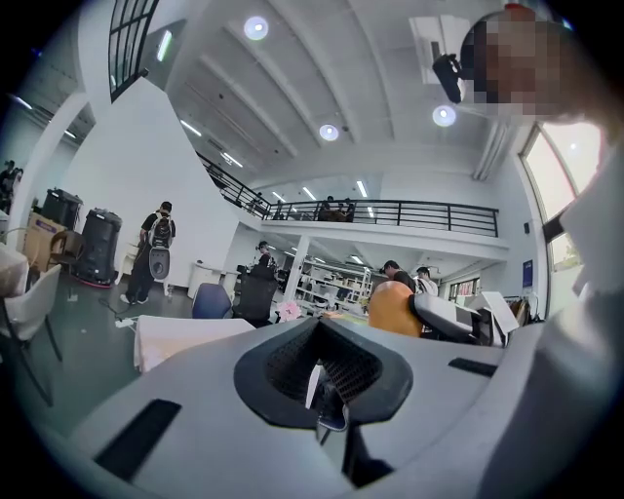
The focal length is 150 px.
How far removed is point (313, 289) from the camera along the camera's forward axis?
4.13 metres

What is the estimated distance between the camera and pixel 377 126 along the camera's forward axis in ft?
12.16

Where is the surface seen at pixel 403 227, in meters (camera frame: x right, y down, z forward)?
(2.054, -0.457, 3.083)

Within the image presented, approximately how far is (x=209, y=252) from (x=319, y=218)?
3.41 metres

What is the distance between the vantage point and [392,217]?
3.69m

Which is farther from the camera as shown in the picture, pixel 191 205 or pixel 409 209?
pixel 409 209

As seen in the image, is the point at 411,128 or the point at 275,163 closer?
the point at 411,128

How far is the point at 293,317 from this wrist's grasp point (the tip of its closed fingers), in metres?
0.66

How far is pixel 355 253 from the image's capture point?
18.508 feet

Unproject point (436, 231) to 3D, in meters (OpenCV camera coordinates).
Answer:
(2.683, -0.349, 2.684)

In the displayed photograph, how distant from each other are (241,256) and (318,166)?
15.781 feet

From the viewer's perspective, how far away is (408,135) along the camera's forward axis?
11.577 ft

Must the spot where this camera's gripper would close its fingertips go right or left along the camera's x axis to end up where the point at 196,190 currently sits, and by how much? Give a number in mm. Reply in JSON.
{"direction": "left", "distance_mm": 2436}

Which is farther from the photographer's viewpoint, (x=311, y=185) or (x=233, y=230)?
(x=311, y=185)

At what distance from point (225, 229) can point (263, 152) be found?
14.865 feet

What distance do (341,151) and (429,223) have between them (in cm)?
394.7

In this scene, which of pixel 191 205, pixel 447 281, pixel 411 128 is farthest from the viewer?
pixel 447 281

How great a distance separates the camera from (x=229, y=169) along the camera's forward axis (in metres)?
6.42

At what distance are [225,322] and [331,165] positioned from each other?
5.68 m

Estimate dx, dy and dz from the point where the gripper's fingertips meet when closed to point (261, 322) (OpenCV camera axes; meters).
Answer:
(-0.672, 0.900, 1.588)

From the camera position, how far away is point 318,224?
167.71 inches

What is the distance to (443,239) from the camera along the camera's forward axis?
8.595 ft

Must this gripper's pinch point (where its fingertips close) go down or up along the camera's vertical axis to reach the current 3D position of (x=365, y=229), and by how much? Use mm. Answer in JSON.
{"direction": "up", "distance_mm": 498}

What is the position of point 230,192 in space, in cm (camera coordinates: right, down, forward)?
(-312.2, -205.8, 490.1)

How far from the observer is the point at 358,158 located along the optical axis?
4588mm

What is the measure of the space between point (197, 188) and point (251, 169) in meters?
5.28

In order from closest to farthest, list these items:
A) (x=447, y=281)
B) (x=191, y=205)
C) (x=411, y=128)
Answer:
(x=191, y=205), (x=411, y=128), (x=447, y=281)
